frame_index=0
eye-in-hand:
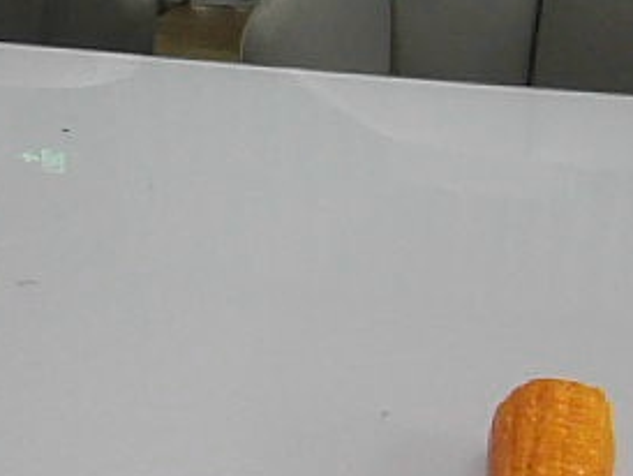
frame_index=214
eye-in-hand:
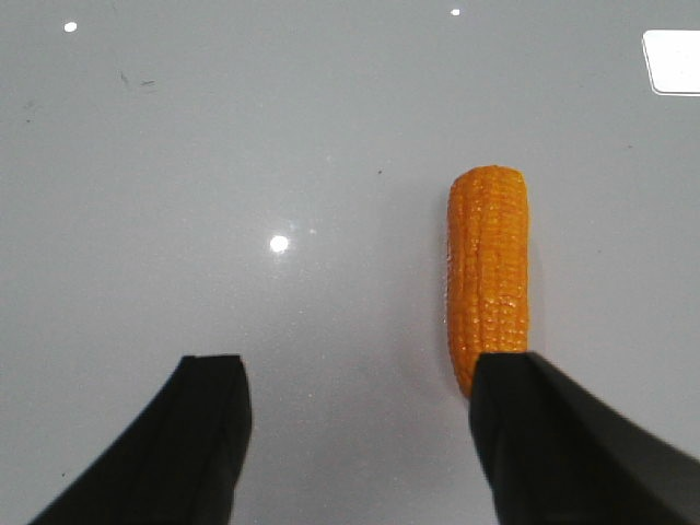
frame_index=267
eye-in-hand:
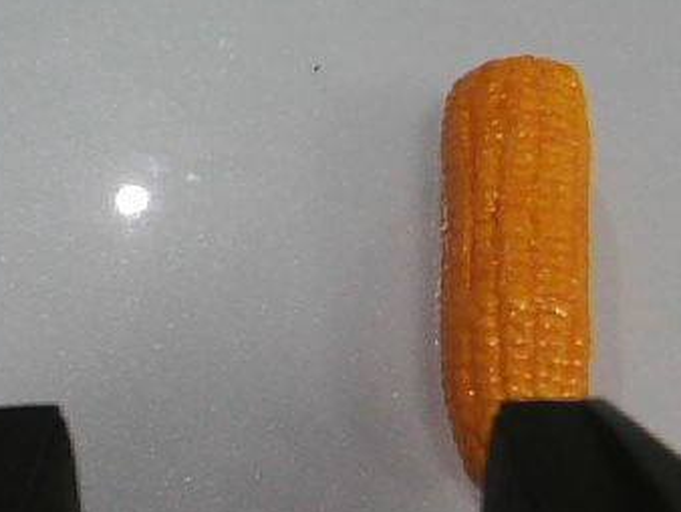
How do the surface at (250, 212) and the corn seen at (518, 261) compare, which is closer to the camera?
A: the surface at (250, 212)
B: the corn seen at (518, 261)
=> B
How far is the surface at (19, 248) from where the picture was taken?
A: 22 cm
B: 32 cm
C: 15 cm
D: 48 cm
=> B
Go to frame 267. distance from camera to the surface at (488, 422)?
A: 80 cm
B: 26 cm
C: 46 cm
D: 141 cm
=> B
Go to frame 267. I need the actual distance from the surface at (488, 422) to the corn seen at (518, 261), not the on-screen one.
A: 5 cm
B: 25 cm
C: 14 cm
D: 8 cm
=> A
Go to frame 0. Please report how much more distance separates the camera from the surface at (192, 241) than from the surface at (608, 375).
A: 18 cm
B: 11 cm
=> B
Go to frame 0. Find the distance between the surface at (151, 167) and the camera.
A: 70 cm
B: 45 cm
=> A
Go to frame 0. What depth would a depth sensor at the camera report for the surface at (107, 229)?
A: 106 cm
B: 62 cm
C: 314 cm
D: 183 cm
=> B
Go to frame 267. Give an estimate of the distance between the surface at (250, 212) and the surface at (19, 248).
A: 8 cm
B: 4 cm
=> A
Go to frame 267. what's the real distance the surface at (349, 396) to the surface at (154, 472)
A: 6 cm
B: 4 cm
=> A
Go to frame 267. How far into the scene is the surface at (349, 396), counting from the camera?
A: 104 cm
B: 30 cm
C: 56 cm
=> B
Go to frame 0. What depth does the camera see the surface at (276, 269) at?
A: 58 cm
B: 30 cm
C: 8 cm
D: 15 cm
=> A
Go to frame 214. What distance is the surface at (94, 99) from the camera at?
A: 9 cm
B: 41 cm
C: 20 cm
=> B
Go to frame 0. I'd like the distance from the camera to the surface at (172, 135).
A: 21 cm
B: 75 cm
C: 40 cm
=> B
